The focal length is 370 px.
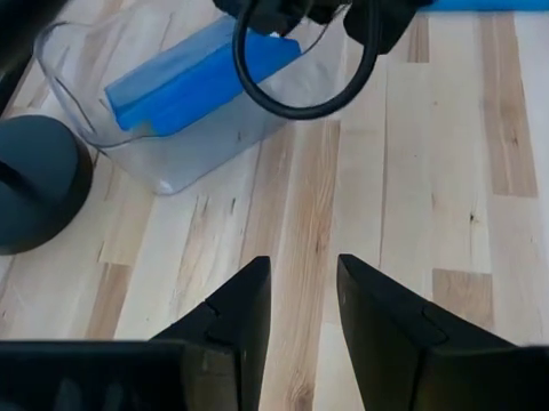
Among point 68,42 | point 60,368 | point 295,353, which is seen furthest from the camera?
point 68,42

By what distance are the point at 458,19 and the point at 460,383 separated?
0.478 m

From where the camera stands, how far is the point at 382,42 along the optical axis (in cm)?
24.3

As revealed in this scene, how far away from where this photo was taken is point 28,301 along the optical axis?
13.41 inches

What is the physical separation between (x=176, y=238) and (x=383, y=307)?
0.989ft

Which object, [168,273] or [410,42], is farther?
[410,42]

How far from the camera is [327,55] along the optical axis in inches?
16.62

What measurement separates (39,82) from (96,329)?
32.6cm

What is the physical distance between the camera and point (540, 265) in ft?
0.994

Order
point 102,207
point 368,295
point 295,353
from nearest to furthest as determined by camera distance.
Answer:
point 368,295, point 295,353, point 102,207

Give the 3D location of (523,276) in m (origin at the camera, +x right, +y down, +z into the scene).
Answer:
(0.204, 0.059, 0.301)

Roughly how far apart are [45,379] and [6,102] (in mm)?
533

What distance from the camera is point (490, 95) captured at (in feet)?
1.229

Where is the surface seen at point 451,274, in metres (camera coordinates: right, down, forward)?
(0.148, 0.058, 0.308)

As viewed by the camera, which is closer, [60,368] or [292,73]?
[60,368]

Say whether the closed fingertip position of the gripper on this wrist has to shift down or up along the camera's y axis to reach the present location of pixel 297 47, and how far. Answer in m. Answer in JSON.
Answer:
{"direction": "up", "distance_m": 0.154}

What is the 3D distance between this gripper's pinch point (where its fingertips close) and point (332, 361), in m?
0.213

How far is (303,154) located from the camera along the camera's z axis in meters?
0.371

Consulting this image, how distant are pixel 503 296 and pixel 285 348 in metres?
0.182

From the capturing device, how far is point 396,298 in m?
0.076

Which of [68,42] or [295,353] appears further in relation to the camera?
[68,42]

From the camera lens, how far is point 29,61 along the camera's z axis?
0.474 m

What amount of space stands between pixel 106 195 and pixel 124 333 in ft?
0.467

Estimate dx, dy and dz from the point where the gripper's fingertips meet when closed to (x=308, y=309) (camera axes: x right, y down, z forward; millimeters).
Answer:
(19, 68, 201)

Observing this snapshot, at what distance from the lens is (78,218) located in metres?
0.371

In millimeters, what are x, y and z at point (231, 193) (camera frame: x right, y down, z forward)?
(-42, -12, 363)

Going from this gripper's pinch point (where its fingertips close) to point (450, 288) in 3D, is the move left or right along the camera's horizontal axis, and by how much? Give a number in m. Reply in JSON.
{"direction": "right", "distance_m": 0.135}
